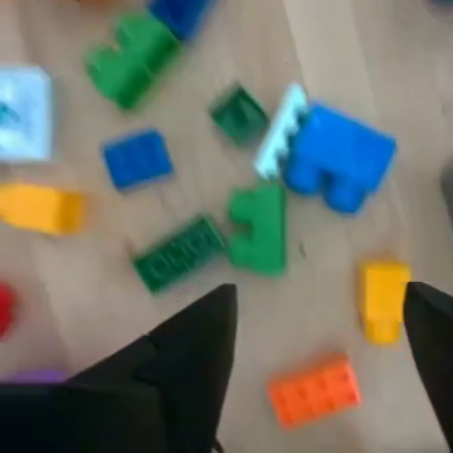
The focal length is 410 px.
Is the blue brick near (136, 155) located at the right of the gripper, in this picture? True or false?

False.

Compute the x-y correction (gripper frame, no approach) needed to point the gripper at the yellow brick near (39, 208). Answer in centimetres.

Left: 17.6 centimetres and down: 2.8 centimetres.

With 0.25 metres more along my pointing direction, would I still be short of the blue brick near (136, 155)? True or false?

False.

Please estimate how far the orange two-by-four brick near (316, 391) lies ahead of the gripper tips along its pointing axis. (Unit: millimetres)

About 132 millimetres.

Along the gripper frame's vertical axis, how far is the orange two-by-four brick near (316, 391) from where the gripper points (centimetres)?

Down: 15.3 centimetres.

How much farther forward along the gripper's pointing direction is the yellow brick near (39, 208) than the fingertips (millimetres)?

About 167 millimetres.

